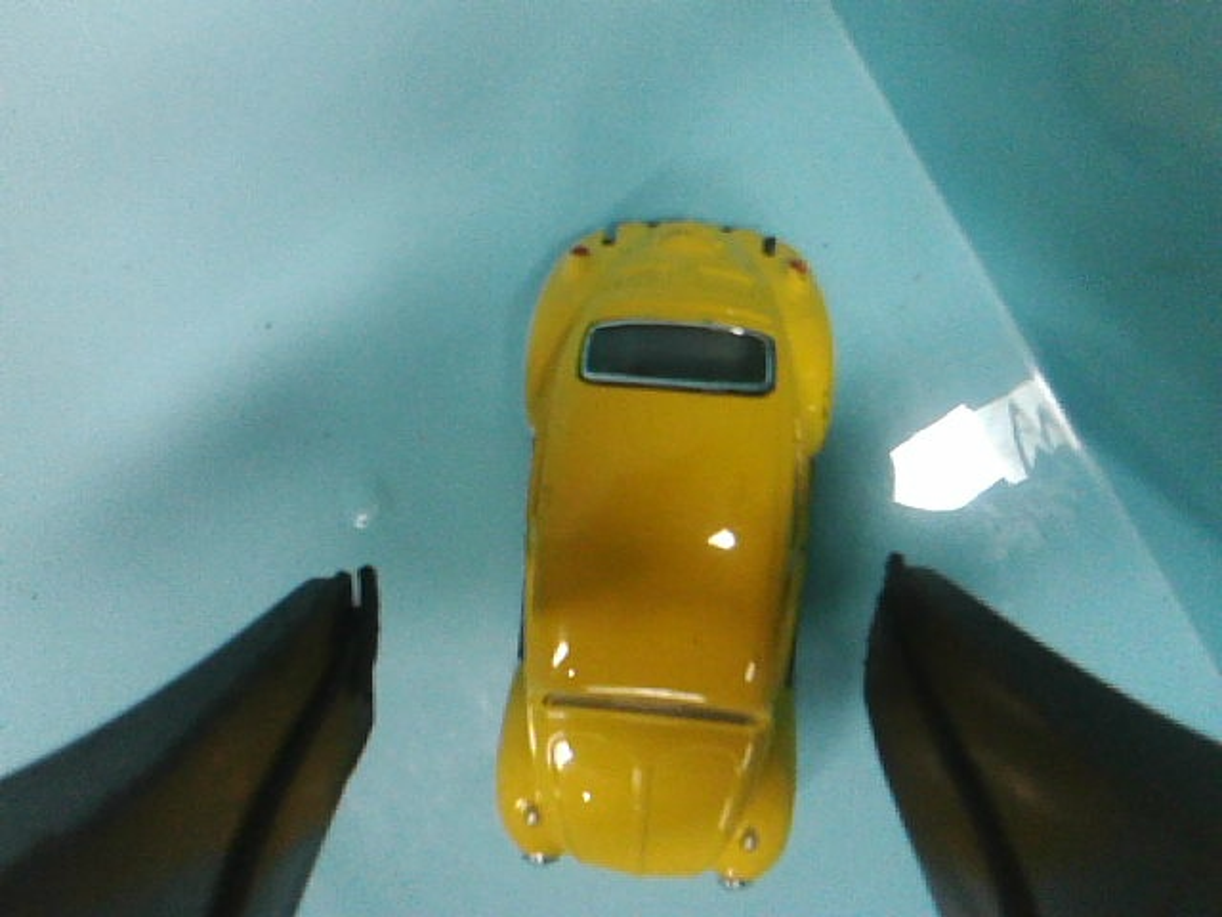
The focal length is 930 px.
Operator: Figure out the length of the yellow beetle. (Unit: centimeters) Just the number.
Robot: 9.8
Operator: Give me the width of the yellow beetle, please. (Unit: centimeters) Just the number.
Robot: 3.9
